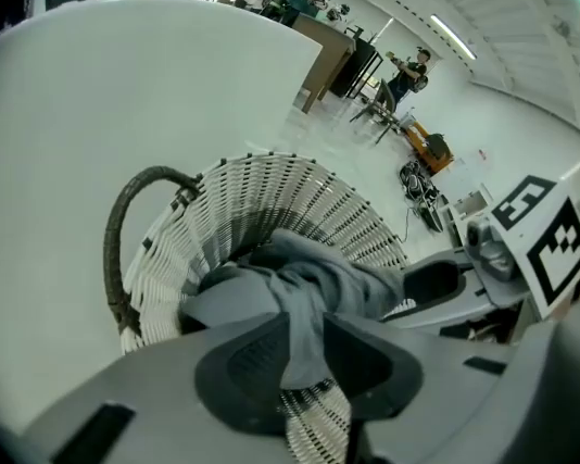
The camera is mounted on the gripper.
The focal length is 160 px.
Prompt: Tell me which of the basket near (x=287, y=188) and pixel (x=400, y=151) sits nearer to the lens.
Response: the basket near (x=287, y=188)

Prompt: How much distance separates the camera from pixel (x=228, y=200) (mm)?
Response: approx. 253 mm

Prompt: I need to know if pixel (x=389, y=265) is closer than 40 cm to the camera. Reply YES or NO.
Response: YES

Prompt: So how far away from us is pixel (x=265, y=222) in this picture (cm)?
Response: approx. 40.0 cm

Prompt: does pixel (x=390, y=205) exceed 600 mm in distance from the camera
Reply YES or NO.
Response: YES

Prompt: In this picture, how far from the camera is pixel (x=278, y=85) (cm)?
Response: approx. 38.5 cm

